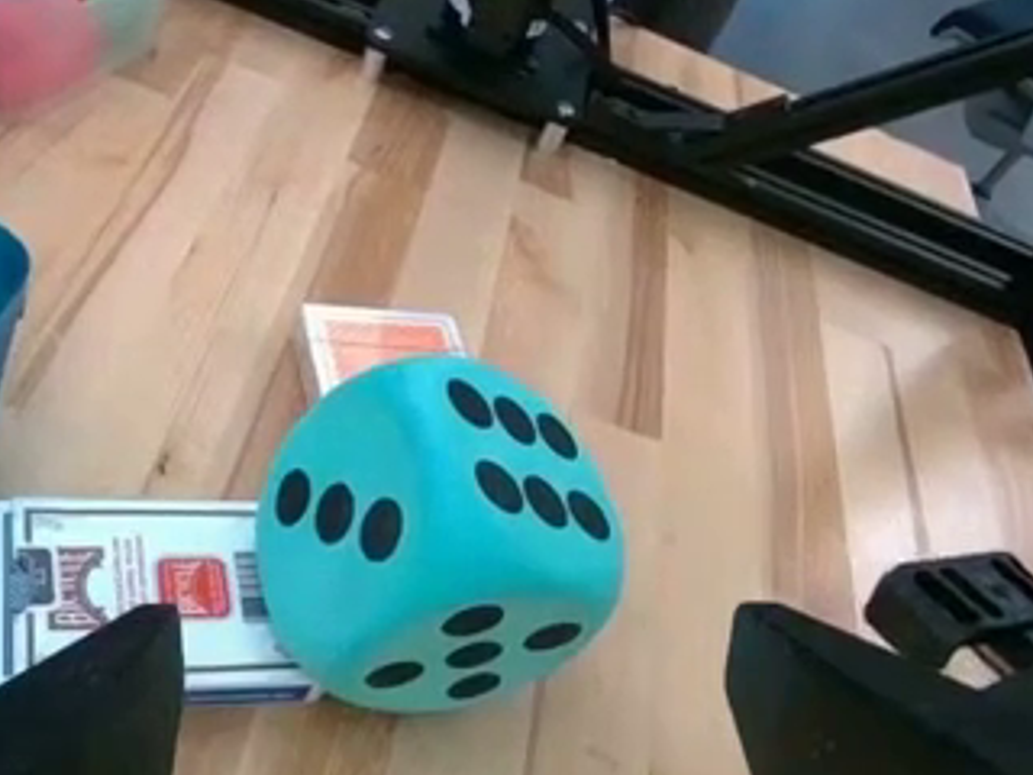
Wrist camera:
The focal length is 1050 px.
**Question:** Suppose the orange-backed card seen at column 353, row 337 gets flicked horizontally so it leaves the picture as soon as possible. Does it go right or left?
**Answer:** Left.

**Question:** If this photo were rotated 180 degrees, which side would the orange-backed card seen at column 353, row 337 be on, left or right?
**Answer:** Right.

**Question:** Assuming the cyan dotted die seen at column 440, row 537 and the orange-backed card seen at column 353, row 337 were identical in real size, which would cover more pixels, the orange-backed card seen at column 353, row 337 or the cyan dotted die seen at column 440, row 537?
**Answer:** The cyan dotted die.

